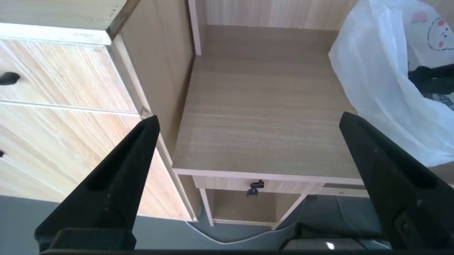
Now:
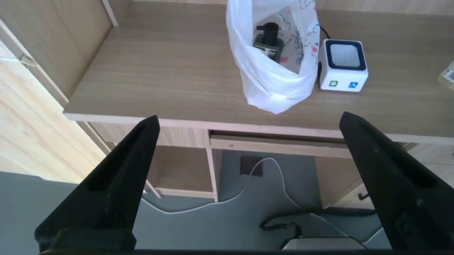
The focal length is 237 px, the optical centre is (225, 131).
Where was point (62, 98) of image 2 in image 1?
[161, 146]
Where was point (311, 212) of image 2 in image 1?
[373, 239]
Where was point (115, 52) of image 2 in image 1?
[208, 88]
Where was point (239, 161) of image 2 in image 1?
hidden
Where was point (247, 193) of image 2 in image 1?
[303, 220]
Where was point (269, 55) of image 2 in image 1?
hidden
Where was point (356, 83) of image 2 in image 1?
out of view
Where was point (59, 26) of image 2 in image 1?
[166, 67]
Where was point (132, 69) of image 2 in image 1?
[234, 109]
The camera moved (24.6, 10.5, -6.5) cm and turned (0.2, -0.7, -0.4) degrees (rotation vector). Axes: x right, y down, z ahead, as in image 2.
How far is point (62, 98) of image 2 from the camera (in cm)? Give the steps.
Same point in image 1: (161, 146)
Lens distortion: small
Without the rotation = (161, 146) rotated by (-0.2, 0.7, 0.4) degrees = (164, 146)
Parallax in x = 164 - 62 = 102 px
Pixels from centre = 164 - 225 = -61 px
Depth = (focal length · move right - pixels from centre · move ahead) / parallax = (237 · 24.6 - (-61) · (-6.5)) / 102 = (5830.2 - 396.5) / 102 = 5433.7 / 102 = 53.3 cm
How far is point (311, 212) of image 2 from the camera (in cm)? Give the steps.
Same point in image 1: (373, 239)
Lens distortion: small
Without the rotation = (373, 239) rotated by (-0.2, 0.7, 0.4) degrees = (377, 242)
Parallax in x = 377 - 311 = 66 px
Pixels from centre = 377 - 225 = 152 px
Depth = (focal length · move right - pixels from centre · move ahead) / parallax = (237 · 24.6 - 152 · (-6.5)) / 66 = (5830.2 - (-988)) / 66 = 6818.2 / 66 = 103.3 cm
